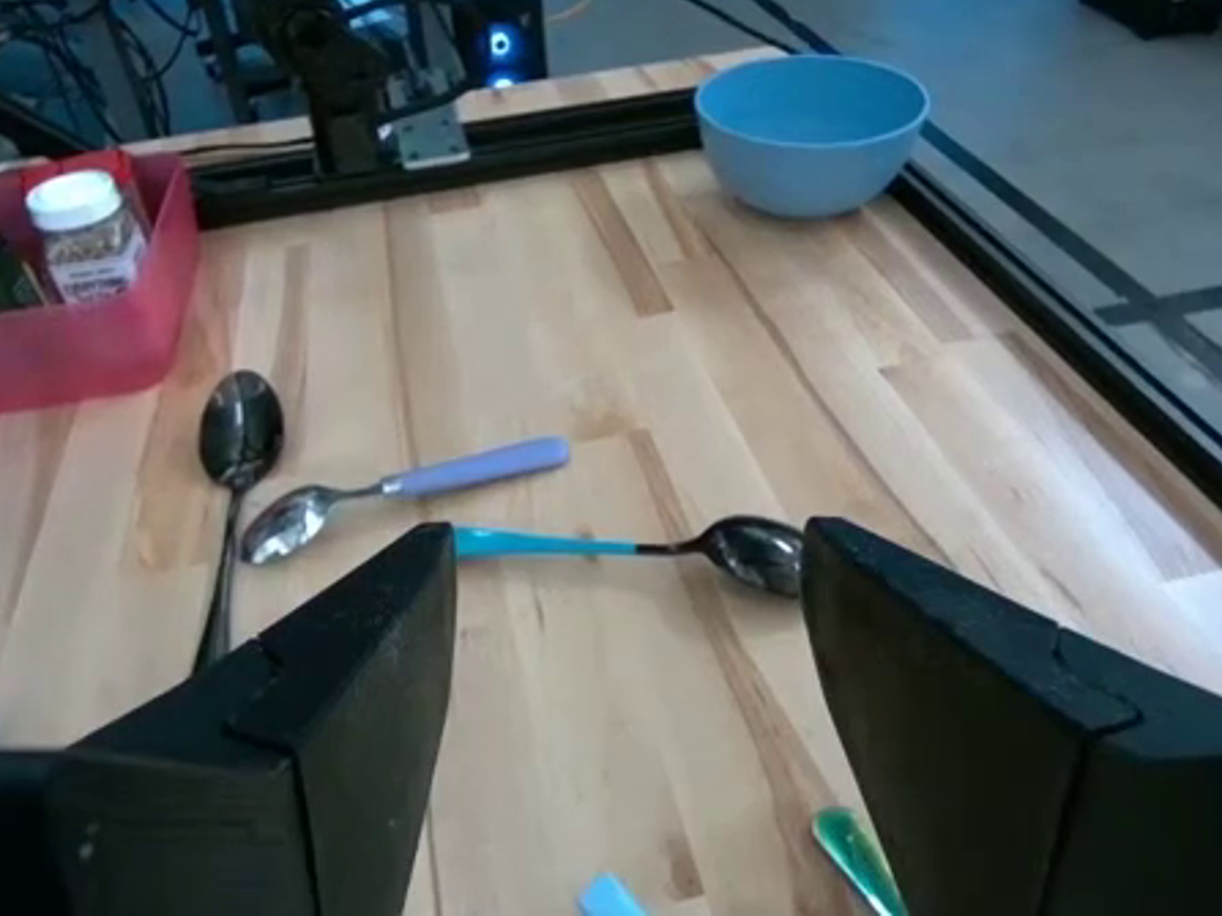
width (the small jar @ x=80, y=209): 5 centimeters
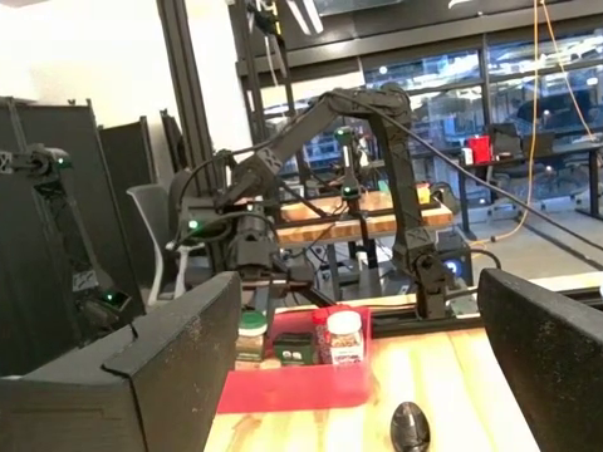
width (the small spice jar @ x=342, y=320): 4 centimeters
